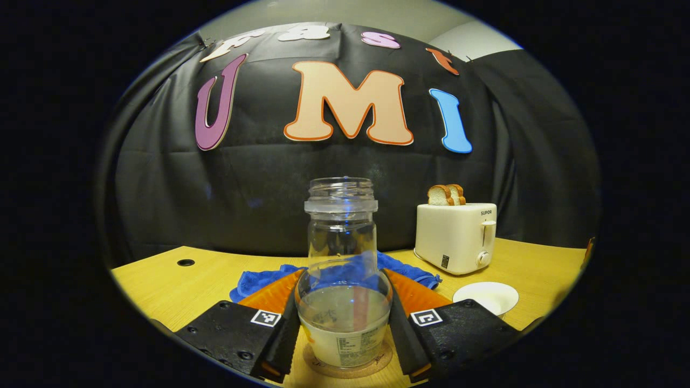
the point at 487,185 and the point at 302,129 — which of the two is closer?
the point at 302,129

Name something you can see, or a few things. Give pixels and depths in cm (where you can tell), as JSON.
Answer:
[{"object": "uncapped water bottle", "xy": [341, 279]}, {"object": "blue cloth", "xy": [253, 281], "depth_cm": 27.3}, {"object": "yellow worktop", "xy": [166, 279]}, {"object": "white toaster", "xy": [455, 236], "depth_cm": 26.4}, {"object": "round coaster", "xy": [347, 372]}, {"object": "teacup", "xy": [485, 295]}]

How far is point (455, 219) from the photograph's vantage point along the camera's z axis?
10.55 inches

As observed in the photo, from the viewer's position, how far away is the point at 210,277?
265mm

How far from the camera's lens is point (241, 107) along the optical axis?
1.217 feet

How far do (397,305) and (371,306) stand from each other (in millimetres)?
16

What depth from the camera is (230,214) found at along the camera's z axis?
42.2cm

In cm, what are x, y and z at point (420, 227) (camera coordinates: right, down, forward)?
(19.1, 8.5, 39.1)

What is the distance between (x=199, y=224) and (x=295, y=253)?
0.334 meters

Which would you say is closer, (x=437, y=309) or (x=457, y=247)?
(x=437, y=309)

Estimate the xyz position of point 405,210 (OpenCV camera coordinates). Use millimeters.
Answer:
(173, 41, 456)

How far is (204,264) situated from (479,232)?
0.661 meters

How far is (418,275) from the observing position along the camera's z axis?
0.815 feet

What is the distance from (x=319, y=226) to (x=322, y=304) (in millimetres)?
52

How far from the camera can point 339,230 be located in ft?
0.285

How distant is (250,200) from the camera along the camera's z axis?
427 millimetres

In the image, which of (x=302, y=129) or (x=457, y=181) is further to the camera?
(x=457, y=181)

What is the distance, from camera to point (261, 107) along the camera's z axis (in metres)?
0.382
